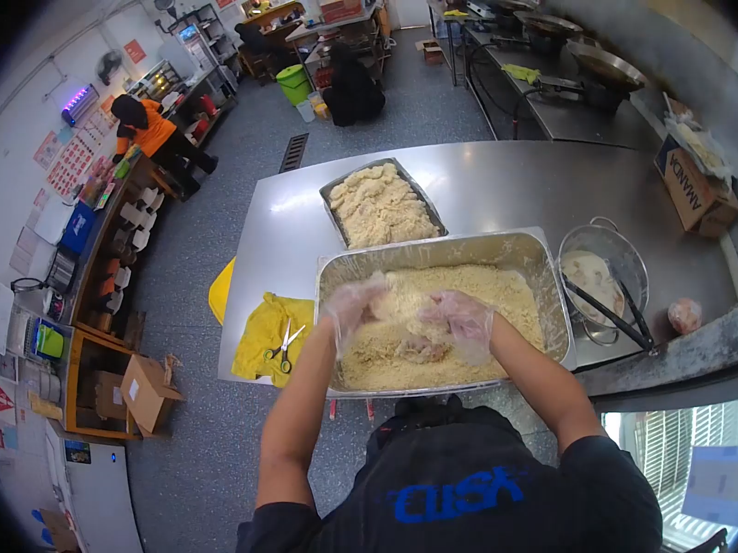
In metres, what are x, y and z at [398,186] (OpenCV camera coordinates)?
(0.082, -0.259, 0.785)

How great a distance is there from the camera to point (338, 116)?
226.3cm

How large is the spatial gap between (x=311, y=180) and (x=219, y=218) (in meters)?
1.648

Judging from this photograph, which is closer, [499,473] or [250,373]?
[499,473]

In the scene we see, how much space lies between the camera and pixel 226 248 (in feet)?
7.091

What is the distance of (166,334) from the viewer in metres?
1.906

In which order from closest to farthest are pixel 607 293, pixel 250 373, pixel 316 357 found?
pixel 316 357 → pixel 607 293 → pixel 250 373

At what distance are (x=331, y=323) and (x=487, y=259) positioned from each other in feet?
1.400

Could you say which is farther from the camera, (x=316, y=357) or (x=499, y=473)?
(x=316, y=357)

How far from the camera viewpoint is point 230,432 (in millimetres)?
1515

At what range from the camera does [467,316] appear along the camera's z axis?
1.411ft

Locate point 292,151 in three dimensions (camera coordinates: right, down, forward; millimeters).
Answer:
(-713, -1148, 2375)

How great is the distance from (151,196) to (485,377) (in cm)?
325.4

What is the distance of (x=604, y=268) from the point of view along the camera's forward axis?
56.2 centimetres

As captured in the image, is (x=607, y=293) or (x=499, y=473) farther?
(x=607, y=293)

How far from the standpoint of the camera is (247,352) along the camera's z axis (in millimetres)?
762

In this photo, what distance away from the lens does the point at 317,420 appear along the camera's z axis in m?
0.389

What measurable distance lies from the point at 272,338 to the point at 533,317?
0.689 meters

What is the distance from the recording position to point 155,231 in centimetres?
229.3

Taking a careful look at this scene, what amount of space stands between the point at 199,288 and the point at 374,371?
2012 millimetres

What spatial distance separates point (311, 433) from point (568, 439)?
374 mm

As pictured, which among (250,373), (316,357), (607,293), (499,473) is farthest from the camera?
(250,373)

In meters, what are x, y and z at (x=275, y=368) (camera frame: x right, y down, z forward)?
(-0.256, 0.248, 0.714)
